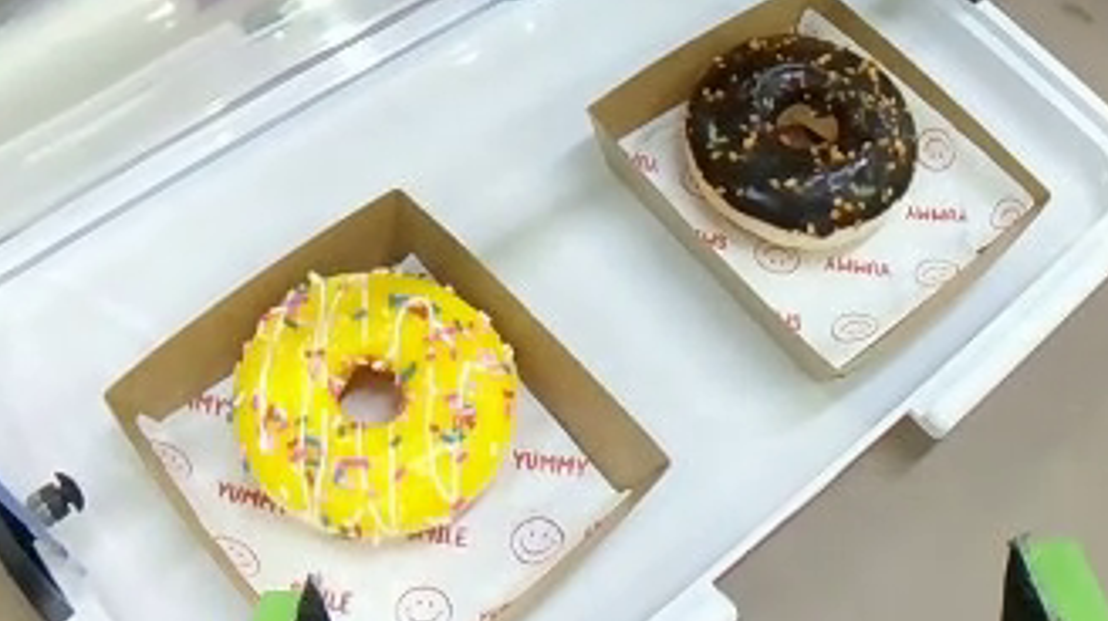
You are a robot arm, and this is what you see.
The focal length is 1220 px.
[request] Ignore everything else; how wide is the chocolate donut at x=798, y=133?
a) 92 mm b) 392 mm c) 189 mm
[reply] a) 92 mm
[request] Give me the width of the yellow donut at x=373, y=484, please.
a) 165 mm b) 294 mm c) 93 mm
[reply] c) 93 mm
